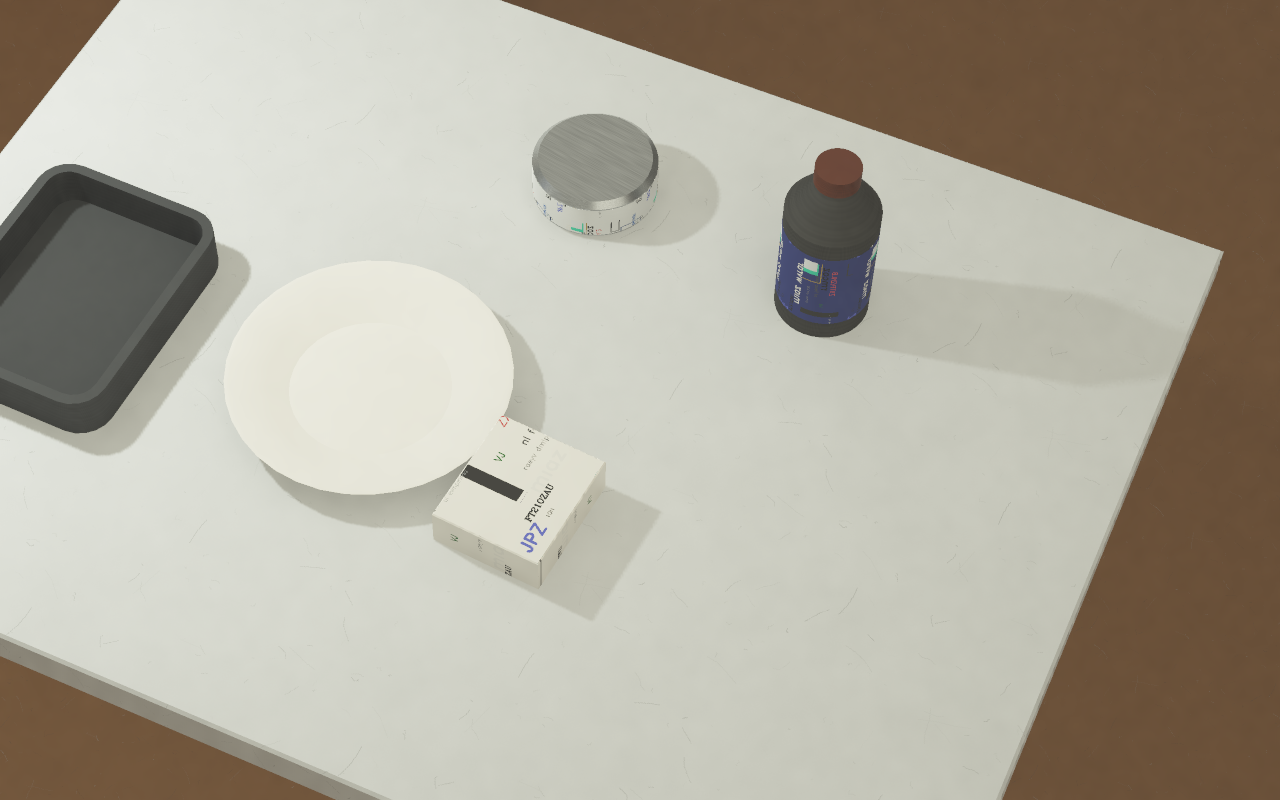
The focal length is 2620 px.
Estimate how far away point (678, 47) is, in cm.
313.1
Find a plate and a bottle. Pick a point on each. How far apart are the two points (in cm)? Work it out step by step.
Plate: pixel (368, 377), depth ~ 168.2 cm
Bottle: pixel (828, 247), depth ~ 163.9 cm
Difference in the image plane ~ 30.3 cm
Depth difference = 168.2 - 163.9 = 4.3 cm
Straight-line distance = sqrt(difference in the image plane**2 + depth difference**2) = sqrt(30.3**2 + 4.3**2) = 30.6 cm
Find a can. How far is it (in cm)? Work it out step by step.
Pixel: (595, 174)
Opposite edges: (532, 174), (657, 174)
Span in pixels = 657 - 532 = 125 px
True span ~ 8.3 cm
Depth = focal length * true span / span in pixels = 2620 * 8.3 / 125 = 174.0 cm
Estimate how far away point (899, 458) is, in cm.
166.1
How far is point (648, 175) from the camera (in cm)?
174.6
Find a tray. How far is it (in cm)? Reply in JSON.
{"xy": [92, 292], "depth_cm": 171.8}
